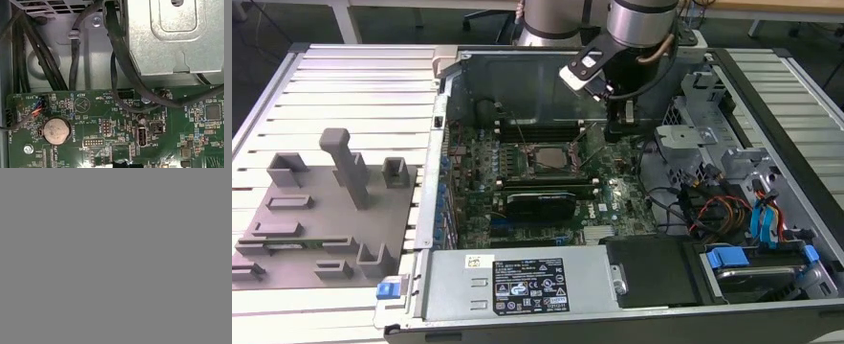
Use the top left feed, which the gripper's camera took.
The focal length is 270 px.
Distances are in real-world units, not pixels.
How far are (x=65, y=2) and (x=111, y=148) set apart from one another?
11.7 centimetres

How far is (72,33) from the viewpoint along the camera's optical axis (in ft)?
0.732

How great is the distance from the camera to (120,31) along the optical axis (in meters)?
0.143

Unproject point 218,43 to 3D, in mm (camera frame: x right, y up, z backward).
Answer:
(52, 20, -129)

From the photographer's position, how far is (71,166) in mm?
215

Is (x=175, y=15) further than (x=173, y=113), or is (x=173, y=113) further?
(x=173, y=113)

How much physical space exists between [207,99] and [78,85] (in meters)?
0.107

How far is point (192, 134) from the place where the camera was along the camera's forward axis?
21.4cm

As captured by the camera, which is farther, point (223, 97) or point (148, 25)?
point (223, 97)

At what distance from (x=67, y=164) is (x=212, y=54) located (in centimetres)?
14.4

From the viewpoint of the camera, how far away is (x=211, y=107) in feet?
0.697

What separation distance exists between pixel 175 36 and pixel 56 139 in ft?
0.418

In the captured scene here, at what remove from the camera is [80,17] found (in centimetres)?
21.3

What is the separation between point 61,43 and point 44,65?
0.083 feet

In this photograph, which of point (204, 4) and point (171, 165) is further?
point (171, 165)

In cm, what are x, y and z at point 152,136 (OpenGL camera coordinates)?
(3.2, -4.2, -21.4)

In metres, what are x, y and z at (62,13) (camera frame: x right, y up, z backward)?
(-0.041, 0.058, -0.216)

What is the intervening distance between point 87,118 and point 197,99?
0.087 meters

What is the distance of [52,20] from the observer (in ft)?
0.755

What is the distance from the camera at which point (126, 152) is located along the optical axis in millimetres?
215

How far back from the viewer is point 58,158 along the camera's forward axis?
215 millimetres
